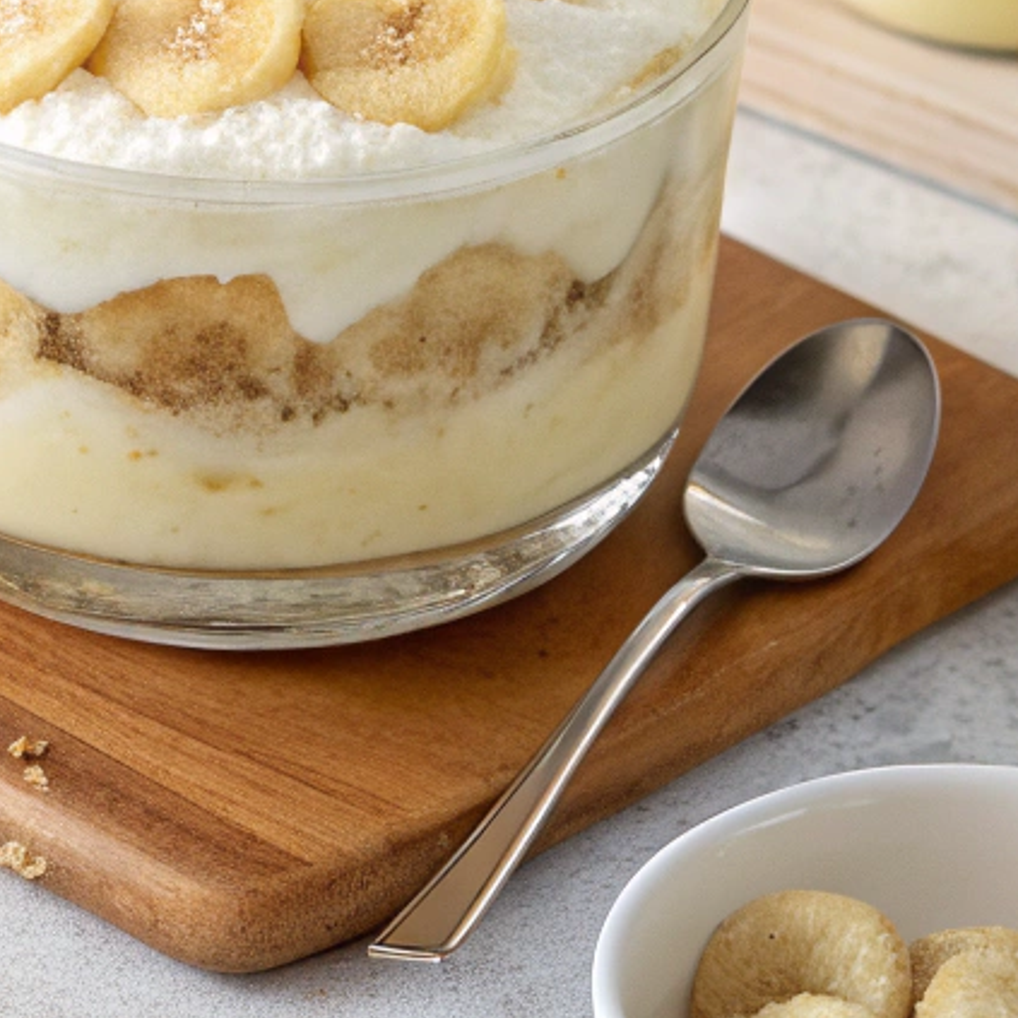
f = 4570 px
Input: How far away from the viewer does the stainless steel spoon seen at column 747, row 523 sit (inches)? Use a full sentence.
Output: From the lens, the stainless steel spoon seen at column 747, row 523 is about 29.7 in away.
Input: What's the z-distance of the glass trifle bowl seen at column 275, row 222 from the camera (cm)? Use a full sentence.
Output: The distance between the lens and the glass trifle bowl seen at column 275, row 222 is 67.4 cm.
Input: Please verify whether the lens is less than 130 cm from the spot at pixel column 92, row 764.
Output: Yes.
